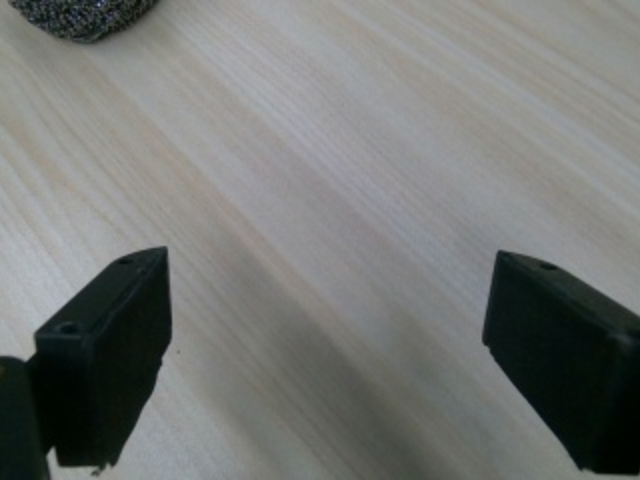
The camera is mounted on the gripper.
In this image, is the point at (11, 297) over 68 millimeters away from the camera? yes
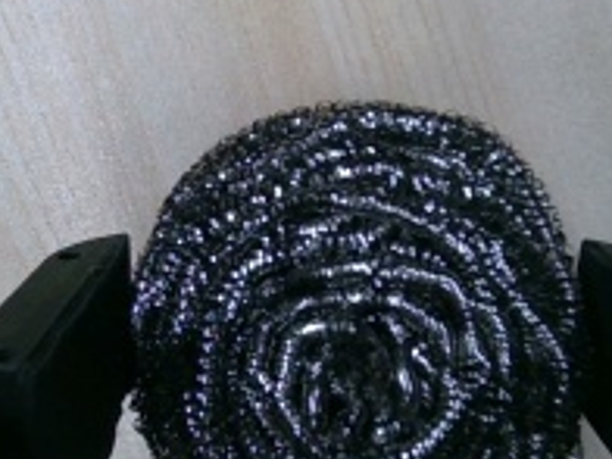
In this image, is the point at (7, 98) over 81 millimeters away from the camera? yes
